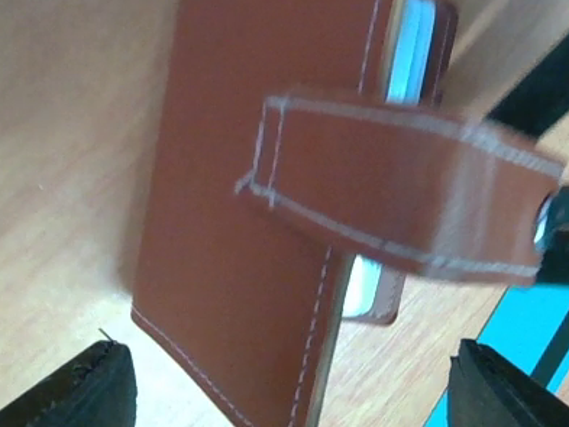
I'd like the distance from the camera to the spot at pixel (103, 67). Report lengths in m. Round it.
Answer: About 0.14 m from the camera.
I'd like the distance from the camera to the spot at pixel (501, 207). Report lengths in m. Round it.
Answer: About 0.08 m from the camera.
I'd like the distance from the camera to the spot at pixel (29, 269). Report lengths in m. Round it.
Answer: About 0.15 m from the camera.
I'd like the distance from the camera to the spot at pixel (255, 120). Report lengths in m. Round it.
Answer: About 0.11 m from the camera.
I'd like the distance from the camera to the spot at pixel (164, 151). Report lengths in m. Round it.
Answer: About 0.14 m from the camera.
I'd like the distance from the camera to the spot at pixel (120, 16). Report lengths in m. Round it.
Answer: About 0.14 m from the camera.
